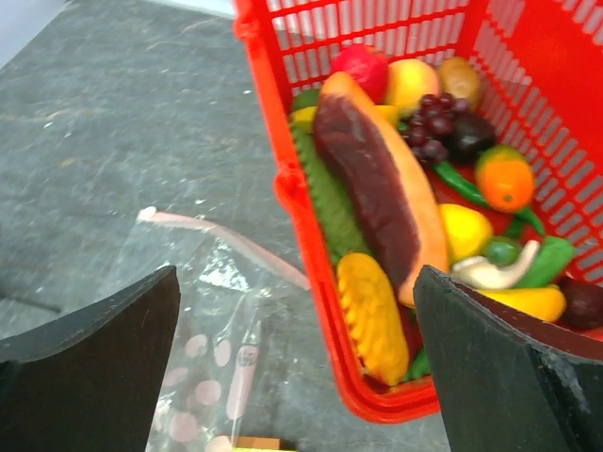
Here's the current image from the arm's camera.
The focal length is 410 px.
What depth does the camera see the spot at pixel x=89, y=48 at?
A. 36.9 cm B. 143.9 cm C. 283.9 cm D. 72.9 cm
D
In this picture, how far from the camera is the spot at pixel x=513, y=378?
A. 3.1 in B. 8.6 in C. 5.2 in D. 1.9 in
A
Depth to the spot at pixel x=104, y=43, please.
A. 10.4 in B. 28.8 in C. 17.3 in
B
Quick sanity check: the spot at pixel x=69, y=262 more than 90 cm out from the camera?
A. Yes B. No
B
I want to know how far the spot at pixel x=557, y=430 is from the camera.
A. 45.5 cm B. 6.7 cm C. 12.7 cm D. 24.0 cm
B
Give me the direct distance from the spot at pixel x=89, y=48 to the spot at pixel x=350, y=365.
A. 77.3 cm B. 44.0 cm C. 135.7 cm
A
